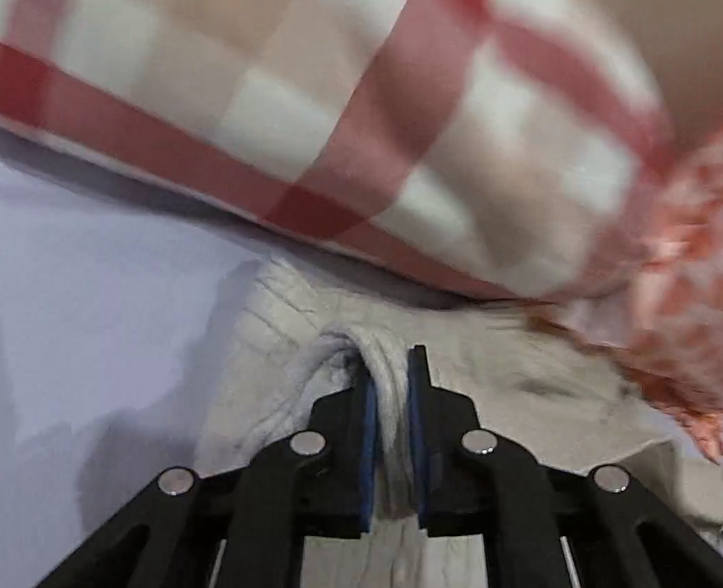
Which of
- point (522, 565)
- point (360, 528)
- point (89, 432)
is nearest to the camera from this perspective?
point (522, 565)

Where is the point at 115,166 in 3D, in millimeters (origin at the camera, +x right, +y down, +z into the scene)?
(-85, -41, 124)

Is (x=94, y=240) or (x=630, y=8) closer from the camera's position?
(x=94, y=240)

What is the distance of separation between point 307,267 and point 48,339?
0.368 feet

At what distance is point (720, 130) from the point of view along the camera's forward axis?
187 mm

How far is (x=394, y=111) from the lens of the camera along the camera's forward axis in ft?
0.408

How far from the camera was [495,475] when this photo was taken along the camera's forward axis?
0.072 m

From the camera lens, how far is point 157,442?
13.5cm

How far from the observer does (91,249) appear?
0.133 meters

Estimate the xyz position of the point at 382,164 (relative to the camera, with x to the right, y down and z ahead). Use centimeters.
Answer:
(0.7, -4.2, 13.5)

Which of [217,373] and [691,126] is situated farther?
[691,126]

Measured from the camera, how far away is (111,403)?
129 millimetres

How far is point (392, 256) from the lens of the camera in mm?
175

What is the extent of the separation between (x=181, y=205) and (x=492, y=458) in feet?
0.492

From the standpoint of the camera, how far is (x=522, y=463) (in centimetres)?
7.5

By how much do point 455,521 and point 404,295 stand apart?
135 mm

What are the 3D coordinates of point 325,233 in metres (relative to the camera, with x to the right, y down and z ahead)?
(-0.014, -0.023, 0.161)

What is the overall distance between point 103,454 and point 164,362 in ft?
0.139

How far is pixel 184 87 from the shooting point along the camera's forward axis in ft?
0.335

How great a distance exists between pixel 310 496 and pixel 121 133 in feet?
0.368

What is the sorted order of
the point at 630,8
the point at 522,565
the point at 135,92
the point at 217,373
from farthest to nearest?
1. the point at 630,8
2. the point at 217,373
3. the point at 135,92
4. the point at 522,565

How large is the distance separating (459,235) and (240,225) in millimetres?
93
